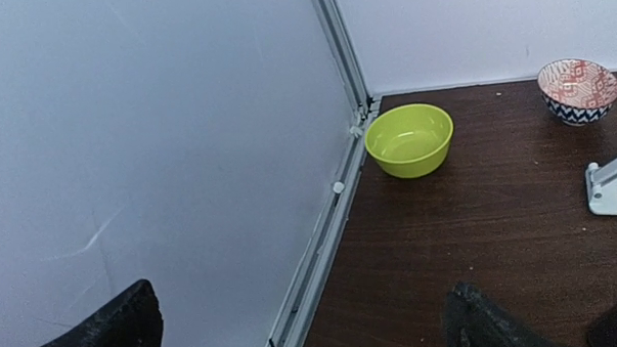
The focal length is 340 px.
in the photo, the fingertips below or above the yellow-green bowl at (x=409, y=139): below
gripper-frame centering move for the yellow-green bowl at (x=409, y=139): 5.8 inches right; 4.6 inches down
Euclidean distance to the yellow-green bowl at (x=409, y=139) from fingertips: 15.5 inches
